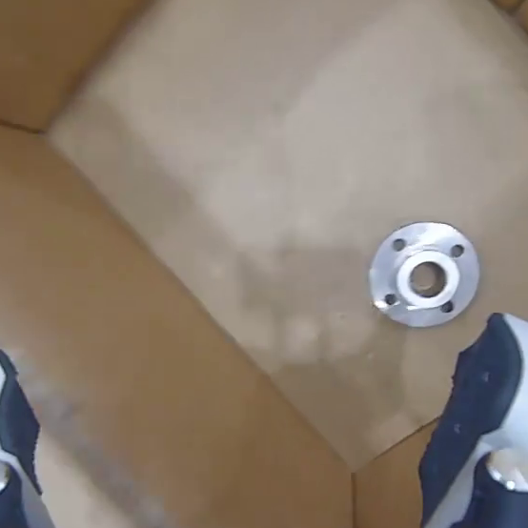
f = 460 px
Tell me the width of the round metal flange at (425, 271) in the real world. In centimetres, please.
~5.8 centimetres

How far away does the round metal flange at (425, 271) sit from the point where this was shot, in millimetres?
~247 millimetres

